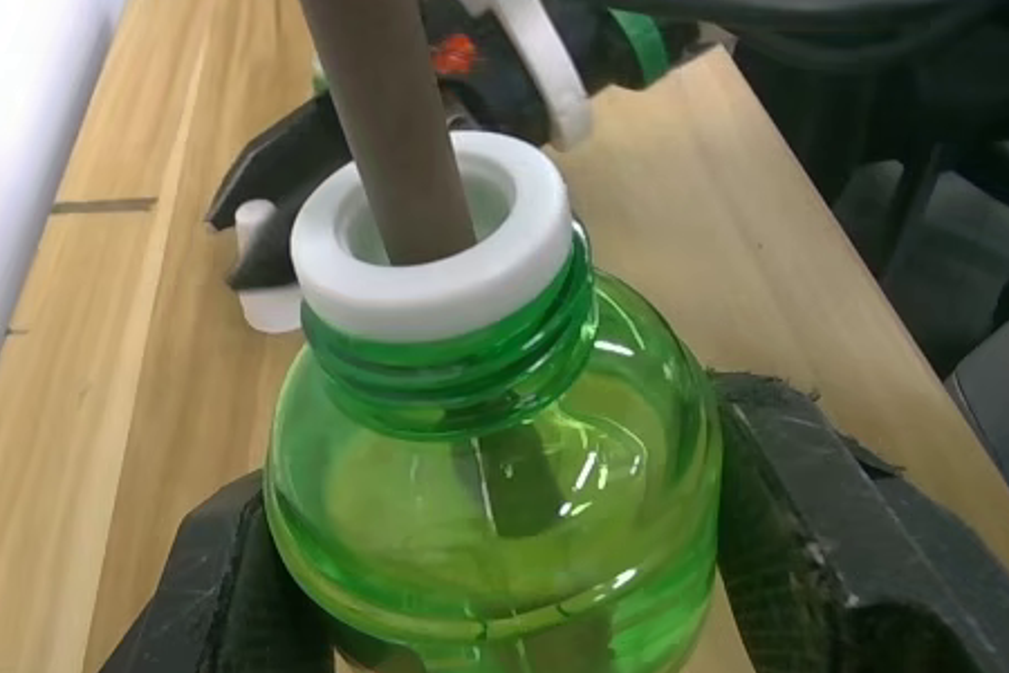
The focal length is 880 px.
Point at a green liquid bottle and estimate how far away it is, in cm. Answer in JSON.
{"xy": [485, 528], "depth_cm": 7.3}
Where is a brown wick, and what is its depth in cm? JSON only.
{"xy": [375, 57], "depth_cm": 6.3}
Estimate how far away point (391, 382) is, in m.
0.069
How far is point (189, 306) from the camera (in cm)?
29.5
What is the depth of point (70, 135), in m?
0.453
